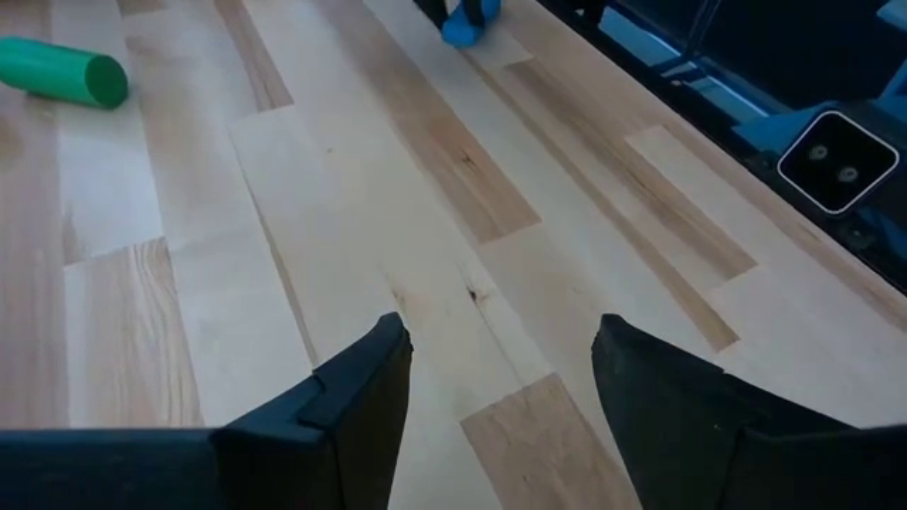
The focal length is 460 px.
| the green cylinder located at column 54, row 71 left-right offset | 24.1 centimeters left |
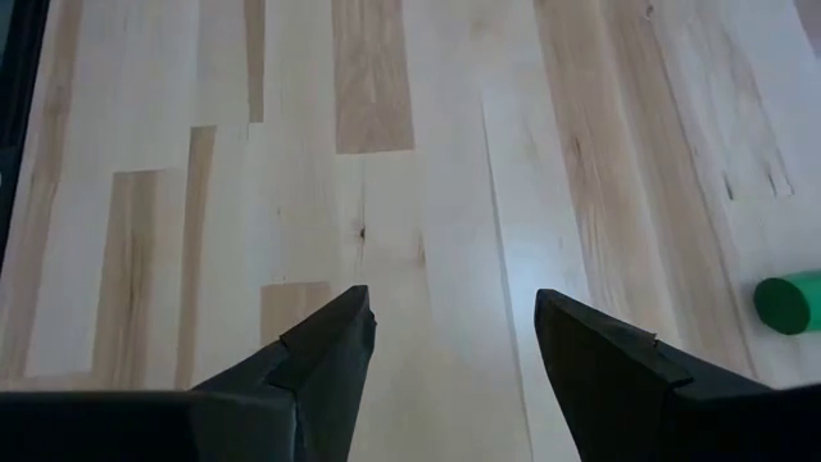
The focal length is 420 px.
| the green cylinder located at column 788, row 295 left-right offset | 17.3 centimeters right |
